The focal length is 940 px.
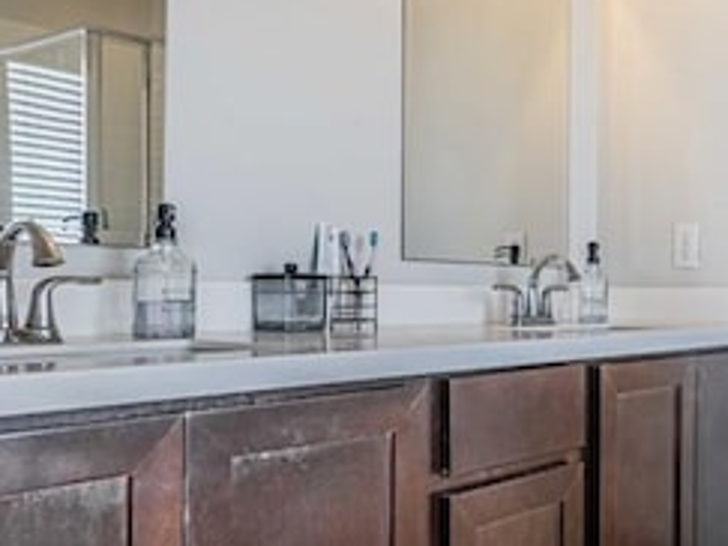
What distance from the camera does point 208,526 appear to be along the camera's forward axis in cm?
109

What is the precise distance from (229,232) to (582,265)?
109cm

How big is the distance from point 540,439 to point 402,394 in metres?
0.32

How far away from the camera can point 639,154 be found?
2.47 meters

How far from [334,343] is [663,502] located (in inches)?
30.2

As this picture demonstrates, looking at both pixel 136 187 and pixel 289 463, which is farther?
pixel 136 187

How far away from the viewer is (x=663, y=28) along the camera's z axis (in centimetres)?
241

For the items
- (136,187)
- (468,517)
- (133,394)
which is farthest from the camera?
(136,187)

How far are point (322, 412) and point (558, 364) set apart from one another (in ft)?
1.63

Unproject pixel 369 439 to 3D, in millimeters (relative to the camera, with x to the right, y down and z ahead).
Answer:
(14, 216, 1252)

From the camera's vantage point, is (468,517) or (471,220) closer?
(468,517)

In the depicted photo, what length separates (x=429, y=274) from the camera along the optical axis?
2.18m

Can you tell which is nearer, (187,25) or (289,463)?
(289,463)

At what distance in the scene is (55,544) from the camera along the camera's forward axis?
986 mm

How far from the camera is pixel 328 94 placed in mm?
1965

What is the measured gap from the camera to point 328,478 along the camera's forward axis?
1204 mm

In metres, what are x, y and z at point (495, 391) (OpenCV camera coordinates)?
(0.20, 0.18, 1.42)

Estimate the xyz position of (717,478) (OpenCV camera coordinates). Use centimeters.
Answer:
(76, 45, 192)

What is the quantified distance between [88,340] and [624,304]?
4.67ft

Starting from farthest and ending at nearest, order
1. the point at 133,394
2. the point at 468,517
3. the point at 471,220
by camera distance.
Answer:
1. the point at 471,220
2. the point at 468,517
3. the point at 133,394

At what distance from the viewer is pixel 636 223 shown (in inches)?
97.3

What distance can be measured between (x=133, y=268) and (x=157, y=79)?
322 mm

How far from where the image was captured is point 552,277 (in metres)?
2.37
